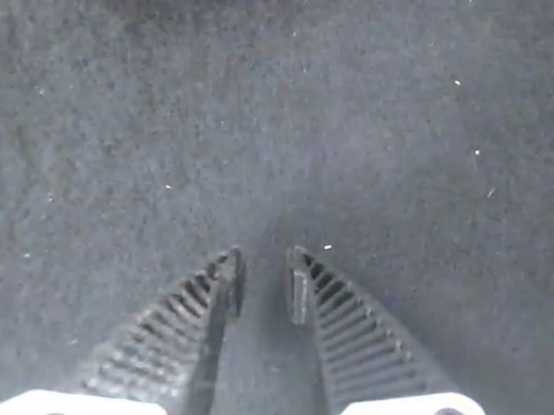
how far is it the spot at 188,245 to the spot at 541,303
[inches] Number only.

4.1

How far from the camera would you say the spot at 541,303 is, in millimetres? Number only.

142

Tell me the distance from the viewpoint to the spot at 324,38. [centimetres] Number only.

14.8

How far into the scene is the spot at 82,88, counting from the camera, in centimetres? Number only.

14.8

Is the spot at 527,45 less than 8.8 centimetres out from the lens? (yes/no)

No

